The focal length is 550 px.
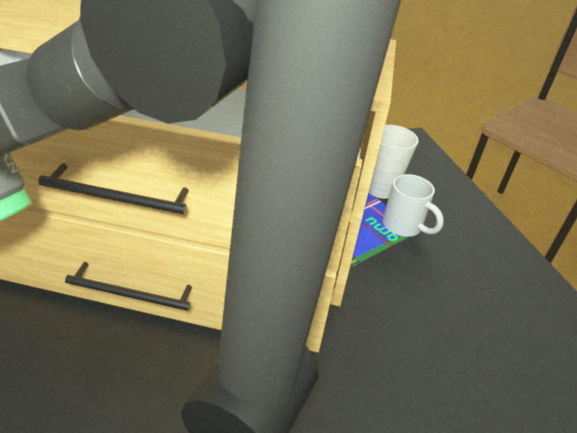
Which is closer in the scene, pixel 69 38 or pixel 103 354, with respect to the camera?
pixel 69 38

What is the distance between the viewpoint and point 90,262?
26.69 inches

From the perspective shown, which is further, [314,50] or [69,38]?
[69,38]

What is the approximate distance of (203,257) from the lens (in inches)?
24.95

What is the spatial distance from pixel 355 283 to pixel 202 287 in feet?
0.85

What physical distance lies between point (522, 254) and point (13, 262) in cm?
77.3

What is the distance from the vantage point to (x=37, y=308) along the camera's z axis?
2.367ft

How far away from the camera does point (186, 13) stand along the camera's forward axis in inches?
9.08

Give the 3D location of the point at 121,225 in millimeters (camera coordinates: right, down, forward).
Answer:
(-199, 11, 641)

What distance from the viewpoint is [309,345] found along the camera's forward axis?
2.282ft

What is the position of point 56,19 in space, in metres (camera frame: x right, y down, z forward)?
(-0.291, -0.247, 0.670)

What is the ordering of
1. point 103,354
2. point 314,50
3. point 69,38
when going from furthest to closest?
point 103,354 > point 69,38 > point 314,50

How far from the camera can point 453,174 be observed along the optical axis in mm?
1076

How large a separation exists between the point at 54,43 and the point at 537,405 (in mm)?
675

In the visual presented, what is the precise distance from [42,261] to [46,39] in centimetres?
27.6

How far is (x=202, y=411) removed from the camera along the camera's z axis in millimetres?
415

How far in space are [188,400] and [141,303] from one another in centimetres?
31.4

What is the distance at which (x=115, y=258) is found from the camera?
0.66m

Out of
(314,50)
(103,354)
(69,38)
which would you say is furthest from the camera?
(103,354)

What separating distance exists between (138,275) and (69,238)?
95 mm

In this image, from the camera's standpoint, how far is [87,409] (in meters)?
0.62

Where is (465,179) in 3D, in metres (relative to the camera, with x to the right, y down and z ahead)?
(0.337, -0.070, 1.065)
